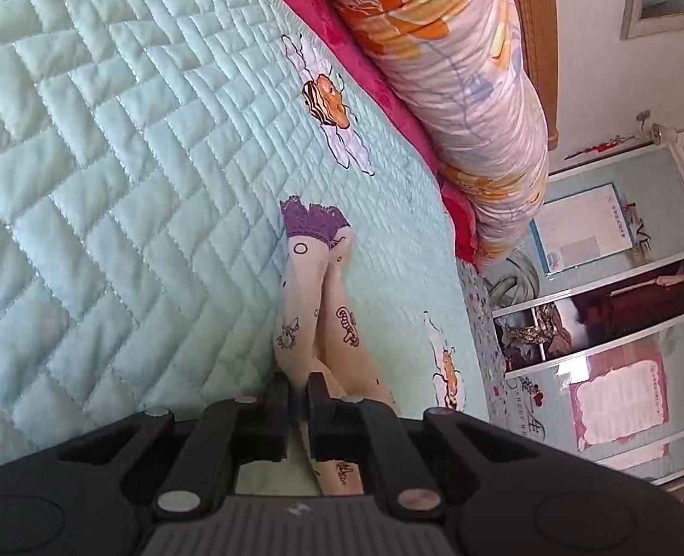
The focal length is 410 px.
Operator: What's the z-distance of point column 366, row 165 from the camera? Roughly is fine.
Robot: About 41cm.
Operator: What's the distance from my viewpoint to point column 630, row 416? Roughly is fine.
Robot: About 185cm.
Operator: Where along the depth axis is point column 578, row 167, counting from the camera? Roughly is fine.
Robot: About 214cm.
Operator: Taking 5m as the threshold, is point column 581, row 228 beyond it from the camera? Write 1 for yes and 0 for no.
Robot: 0
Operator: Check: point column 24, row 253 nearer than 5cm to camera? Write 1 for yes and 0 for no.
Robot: 0
